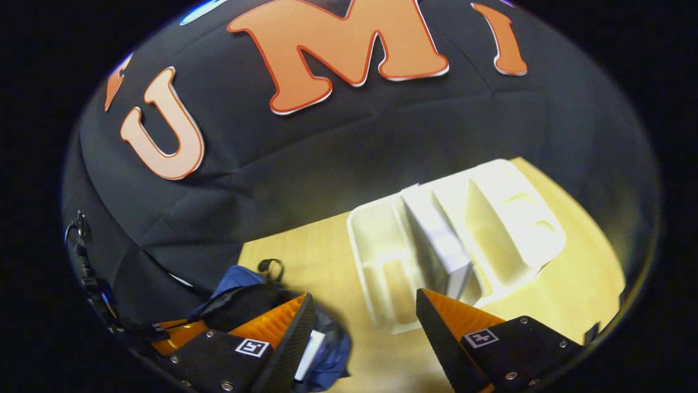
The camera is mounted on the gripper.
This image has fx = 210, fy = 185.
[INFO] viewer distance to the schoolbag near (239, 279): 400 mm
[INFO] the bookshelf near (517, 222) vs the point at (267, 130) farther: The point at (267, 130)
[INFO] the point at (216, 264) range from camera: 626 mm
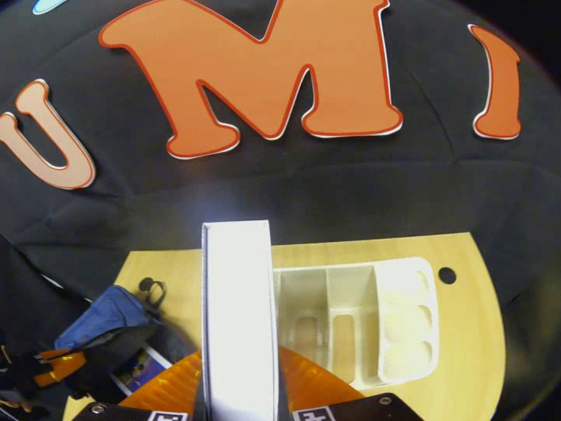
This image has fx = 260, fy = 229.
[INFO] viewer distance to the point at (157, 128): 338 mm
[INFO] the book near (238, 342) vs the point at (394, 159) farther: The point at (394, 159)
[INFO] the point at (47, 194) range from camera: 426 mm
